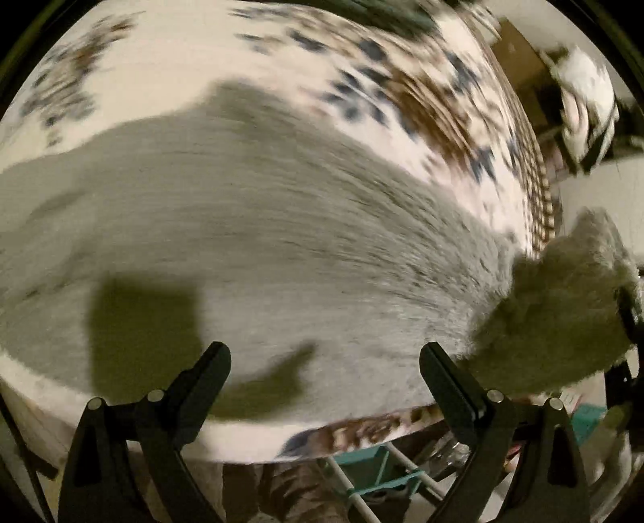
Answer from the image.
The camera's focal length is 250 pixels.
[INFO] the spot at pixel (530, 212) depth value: 350 millimetres
